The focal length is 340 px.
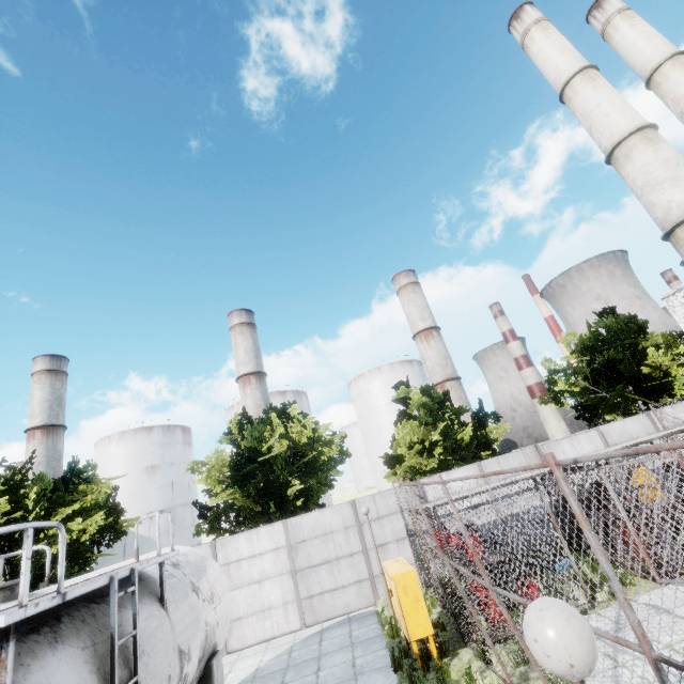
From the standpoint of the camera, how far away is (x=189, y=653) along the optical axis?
250 inches

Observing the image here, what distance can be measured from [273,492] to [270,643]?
557 centimetres

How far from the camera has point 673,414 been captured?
15219 millimetres

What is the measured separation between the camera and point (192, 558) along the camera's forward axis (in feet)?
28.1

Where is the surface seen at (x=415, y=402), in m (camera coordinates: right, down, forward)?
(3.88, 3.20, 18.14)

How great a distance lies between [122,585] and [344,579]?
974 cm

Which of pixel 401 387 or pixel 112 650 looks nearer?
pixel 112 650

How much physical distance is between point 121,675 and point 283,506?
12.9 metres

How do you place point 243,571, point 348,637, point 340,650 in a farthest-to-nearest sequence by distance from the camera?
point 243,571
point 348,637
point 340,650

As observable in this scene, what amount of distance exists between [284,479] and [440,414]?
8.93 meters

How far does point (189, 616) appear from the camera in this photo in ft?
22.0

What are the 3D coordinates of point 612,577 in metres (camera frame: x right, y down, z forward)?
(2.35, 2.04, 2.97)

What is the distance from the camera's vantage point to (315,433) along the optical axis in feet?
61.8

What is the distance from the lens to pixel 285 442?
58.9 ft

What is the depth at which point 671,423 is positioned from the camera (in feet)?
52.5

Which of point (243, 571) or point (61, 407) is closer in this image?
point (243, 571)

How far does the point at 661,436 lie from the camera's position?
33.3 feet

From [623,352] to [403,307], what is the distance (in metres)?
52.9

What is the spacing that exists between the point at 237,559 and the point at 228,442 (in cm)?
680

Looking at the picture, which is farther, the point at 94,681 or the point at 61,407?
the point at 61,407

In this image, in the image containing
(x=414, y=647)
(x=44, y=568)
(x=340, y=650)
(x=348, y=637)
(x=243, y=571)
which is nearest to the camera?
(x=414, y=647)

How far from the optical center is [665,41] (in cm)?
2381

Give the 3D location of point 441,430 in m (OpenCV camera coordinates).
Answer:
(4.89, 4.31, 16.72)
